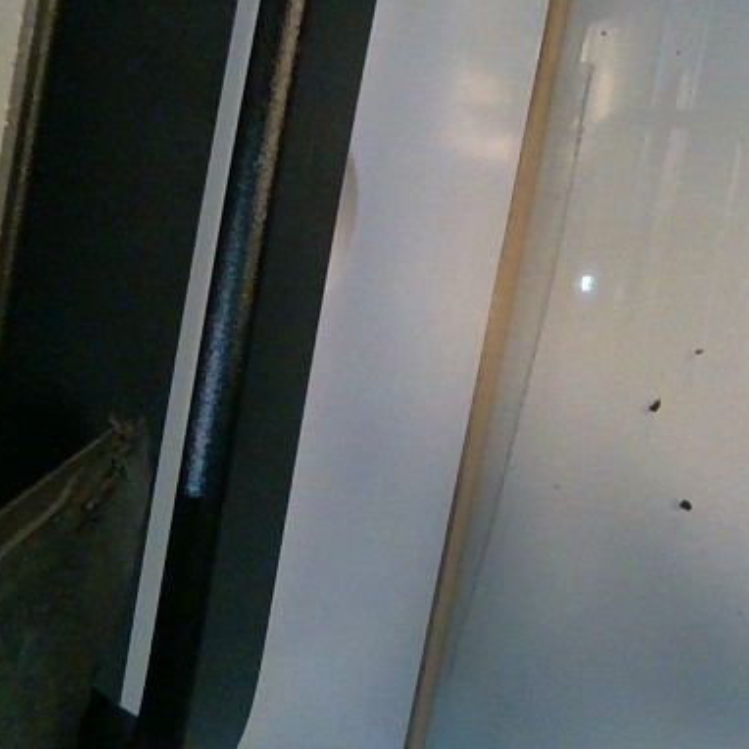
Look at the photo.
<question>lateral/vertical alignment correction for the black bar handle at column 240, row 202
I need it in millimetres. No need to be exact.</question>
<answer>25 mm to the left, 36 mm up</answer>
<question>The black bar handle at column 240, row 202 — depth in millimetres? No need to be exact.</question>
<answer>83 mm</answer>
